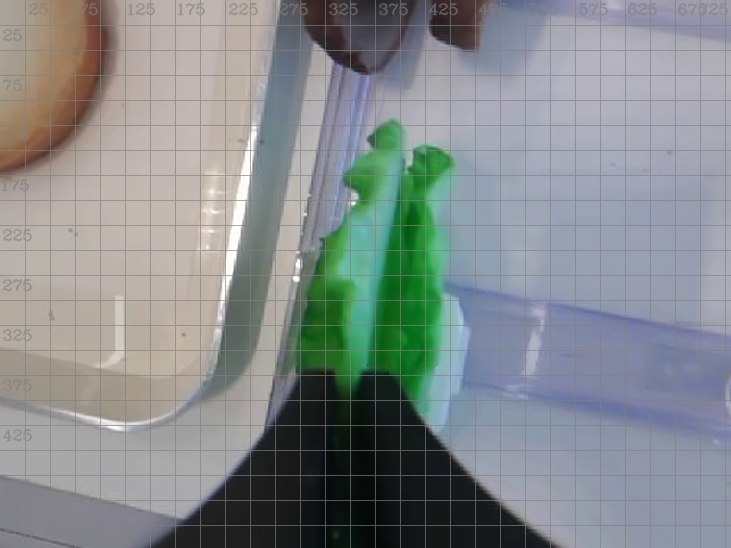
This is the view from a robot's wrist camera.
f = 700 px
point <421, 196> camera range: 0.16 meters
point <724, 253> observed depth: 0.23 meters
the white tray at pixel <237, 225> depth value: 0.23 meters
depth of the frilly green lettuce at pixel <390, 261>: 0.15 meters
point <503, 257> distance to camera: 0.24 meters
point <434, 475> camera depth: 0.08 meters
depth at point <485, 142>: 0.24 meters
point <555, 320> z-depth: 0.24 meters
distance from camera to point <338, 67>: 0.24 meters
